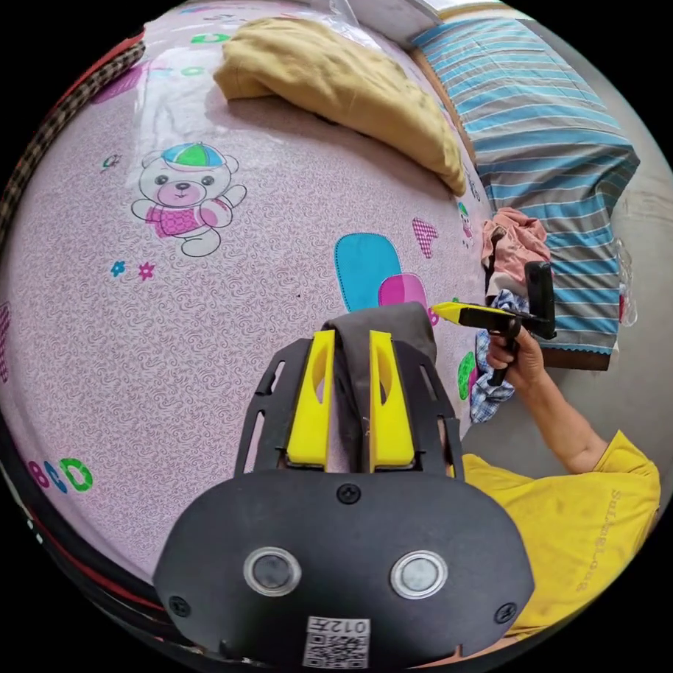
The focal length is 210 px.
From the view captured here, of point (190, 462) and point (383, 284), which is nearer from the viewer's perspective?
point (190, 462)

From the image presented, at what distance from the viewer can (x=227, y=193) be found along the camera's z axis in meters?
0.165

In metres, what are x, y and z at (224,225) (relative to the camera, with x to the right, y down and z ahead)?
(-0.110, -0.108, 0.169)

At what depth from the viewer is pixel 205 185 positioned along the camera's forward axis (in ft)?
0.495

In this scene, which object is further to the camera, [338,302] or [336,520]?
[338,302]

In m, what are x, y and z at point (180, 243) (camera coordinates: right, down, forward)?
(-0.142, -0.084, 0.146)

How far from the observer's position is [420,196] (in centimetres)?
36.8

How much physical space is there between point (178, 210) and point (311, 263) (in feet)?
0.499

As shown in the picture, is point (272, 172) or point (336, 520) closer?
point (336, 520)

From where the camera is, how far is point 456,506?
39mm

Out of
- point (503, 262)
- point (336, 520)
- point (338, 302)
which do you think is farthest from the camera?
point (503, 262)

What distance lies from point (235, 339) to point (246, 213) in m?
0.128

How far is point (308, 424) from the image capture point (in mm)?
72

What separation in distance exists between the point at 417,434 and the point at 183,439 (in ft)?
0.669

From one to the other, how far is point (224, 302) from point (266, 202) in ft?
0.389

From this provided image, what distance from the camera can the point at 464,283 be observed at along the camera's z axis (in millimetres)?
498

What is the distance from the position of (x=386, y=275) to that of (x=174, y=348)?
0.287 m

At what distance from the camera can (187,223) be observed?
14.7 cm

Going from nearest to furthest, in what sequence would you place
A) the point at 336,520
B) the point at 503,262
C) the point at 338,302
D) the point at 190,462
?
1. the point at 336,520
2. the point at 190,462
3. the point at 338,302
4. the point at 503,262

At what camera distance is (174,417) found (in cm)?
14.7

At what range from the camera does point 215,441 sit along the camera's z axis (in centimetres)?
17.0

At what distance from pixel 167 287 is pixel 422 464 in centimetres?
21.4

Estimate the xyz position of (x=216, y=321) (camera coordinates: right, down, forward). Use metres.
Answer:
(-0.110, -0.014, 0.172)
